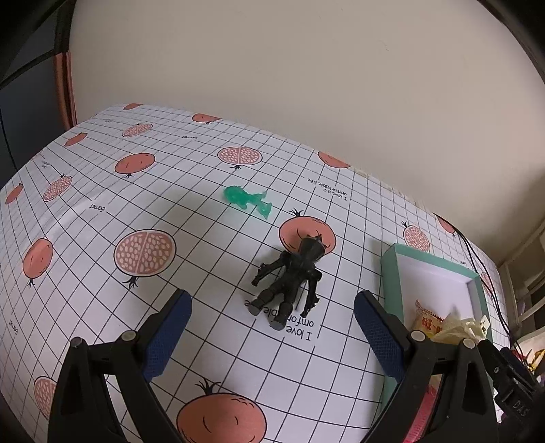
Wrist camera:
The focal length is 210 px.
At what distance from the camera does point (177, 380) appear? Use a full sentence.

In camera coordinates, point (177, 380) has a depth of 4.9 inches.

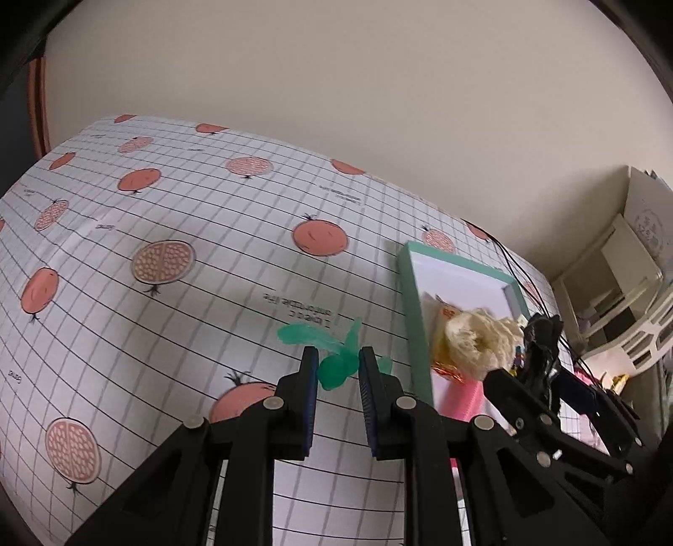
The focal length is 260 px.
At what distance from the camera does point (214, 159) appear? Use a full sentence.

In camera coordinates, point (214, 159) has a depth of 13.2 inches.

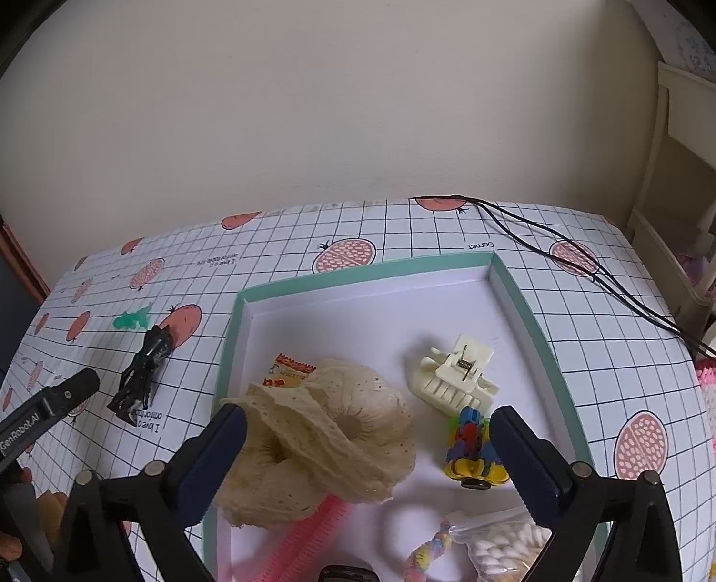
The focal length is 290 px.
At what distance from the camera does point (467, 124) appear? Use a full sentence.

In camera coordinates, point (467, 124) has a depth of 12.4 inches.

